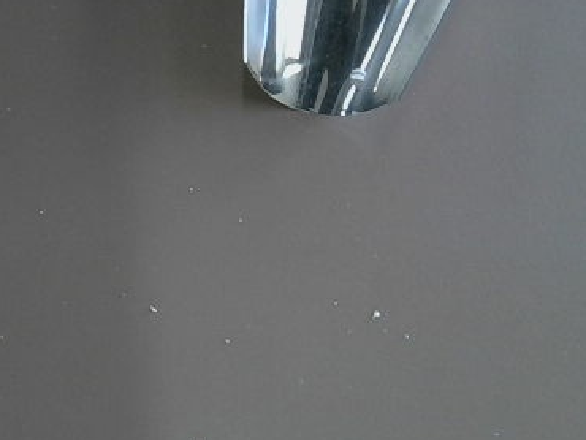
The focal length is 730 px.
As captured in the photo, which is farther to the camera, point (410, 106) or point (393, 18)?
point (410, 106)

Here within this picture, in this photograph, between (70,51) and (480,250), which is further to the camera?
(480,250)

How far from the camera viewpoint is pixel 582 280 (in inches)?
13.62

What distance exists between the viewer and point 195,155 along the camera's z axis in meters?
0.329

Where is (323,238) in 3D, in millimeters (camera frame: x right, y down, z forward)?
(14, 8, 336)

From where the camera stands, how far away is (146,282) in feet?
1.087

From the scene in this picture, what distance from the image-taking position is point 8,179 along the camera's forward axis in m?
0.323

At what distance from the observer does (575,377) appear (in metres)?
0.350

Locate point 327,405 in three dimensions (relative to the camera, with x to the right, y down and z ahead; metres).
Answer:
(0.016, 0.087, 0.342)

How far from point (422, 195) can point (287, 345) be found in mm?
92

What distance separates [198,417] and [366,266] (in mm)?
105

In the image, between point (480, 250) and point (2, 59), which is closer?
point (2, 59)

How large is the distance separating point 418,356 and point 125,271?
140 millimetres

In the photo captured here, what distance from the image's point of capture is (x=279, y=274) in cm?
33.6

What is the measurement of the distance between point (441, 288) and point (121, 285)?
14.6 centimetres

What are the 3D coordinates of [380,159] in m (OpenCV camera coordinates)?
(0.039, -0.027, 0.335)

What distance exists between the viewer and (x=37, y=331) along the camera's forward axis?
1.080 ft

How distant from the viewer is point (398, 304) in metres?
0.341

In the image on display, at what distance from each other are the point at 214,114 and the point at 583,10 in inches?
6.55

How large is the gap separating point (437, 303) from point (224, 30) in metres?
0.156

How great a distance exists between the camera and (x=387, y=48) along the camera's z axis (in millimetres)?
309
